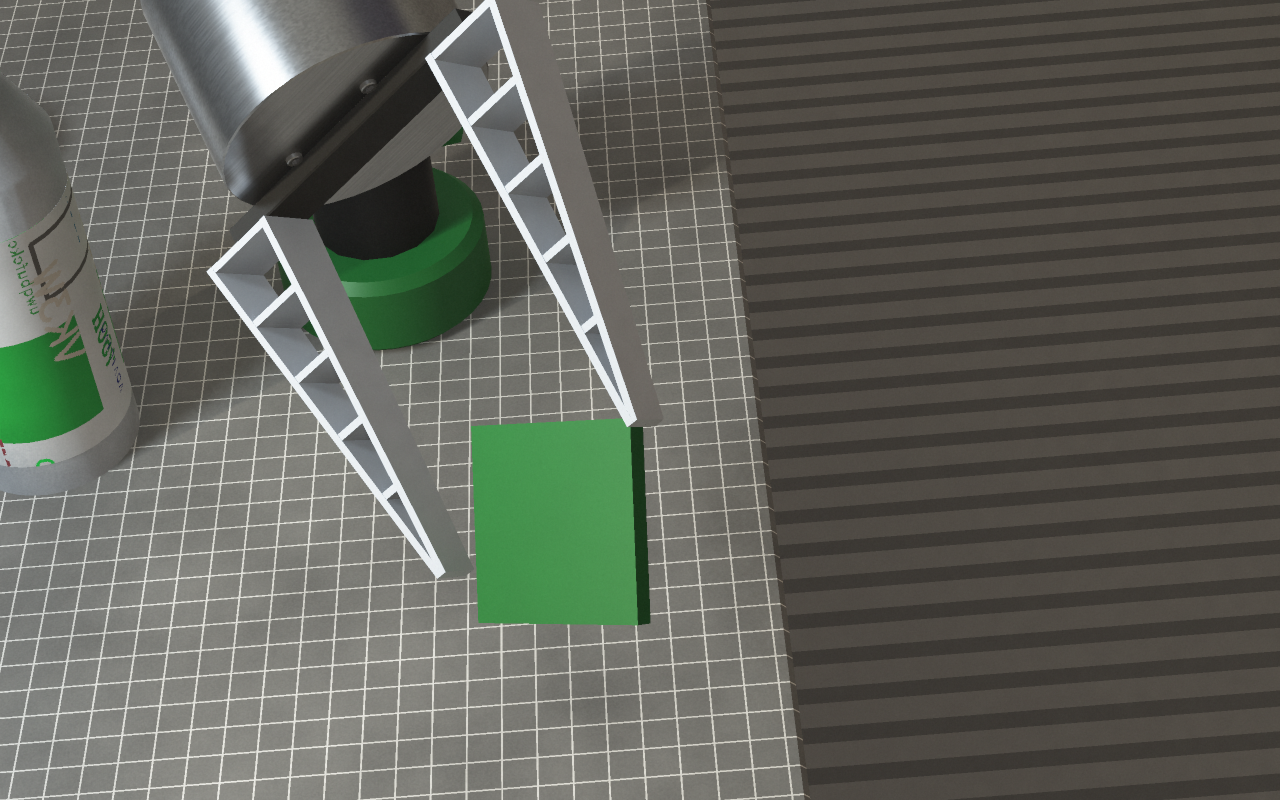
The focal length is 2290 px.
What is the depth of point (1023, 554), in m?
1.88
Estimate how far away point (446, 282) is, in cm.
88.5
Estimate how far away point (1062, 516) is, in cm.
190.3
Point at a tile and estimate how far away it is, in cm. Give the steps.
Location: (561, 523)
Edge pixels: (556, 422), (564, 623)
Apparent size = sqrt((564 - 556)^2 + (623 - 422)^2) = 201 px
Physical size ≈ 5.3 cm
Distance from the camera = focal length * physical size / apparent size = 2290 * 5.3 / 201 = 60.4 cm
